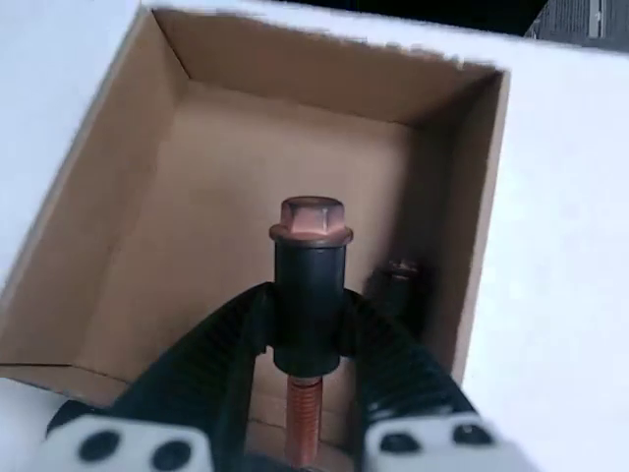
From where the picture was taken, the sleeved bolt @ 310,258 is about 12.2 cm away.
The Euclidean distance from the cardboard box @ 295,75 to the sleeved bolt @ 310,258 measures 13.6 cm.
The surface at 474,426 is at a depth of 7.9 cm.
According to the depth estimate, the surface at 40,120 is 24.0 cm from the camera.
